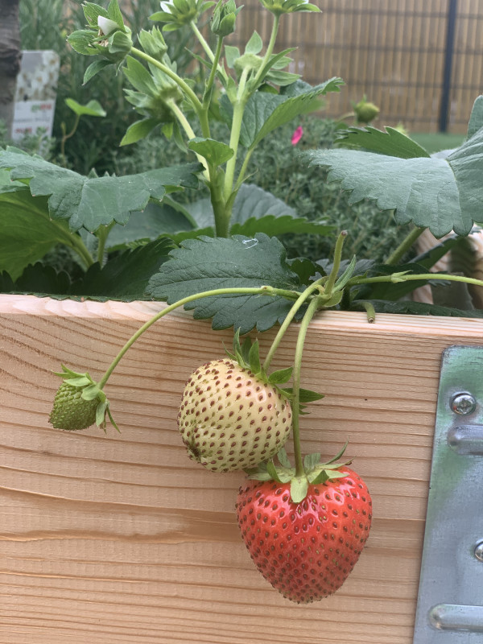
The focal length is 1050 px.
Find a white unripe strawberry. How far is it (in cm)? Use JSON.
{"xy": [232, 417], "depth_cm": 29.4}
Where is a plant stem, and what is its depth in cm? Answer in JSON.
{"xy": [187, 300], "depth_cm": 31.3}
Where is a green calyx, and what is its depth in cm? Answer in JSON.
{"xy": [303, 479], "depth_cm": 30.6}
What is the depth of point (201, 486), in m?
0.358
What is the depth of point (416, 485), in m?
0.352
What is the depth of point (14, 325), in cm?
34.4
